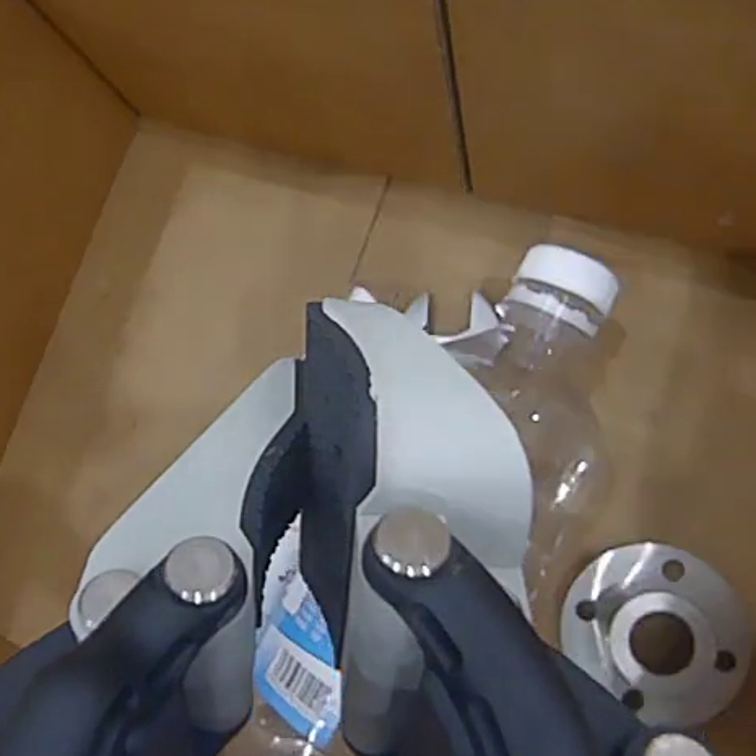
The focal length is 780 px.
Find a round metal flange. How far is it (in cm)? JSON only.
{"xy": [651, 623], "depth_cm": 23.6}
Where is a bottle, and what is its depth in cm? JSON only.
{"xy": [535, 360], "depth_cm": 27.1}
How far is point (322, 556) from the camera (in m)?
0.114
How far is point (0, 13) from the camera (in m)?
0.249
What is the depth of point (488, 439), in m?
0.097
